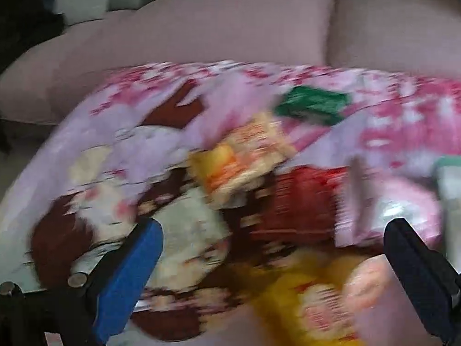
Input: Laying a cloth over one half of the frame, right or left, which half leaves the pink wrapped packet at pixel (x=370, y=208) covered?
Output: right
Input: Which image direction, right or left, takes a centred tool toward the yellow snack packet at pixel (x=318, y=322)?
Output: right
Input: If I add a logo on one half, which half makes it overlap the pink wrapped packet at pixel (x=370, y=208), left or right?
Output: right
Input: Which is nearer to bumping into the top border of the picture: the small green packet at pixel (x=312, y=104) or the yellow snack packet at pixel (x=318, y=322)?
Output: the small green packet
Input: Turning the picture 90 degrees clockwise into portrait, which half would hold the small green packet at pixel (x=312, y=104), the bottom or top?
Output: bottom
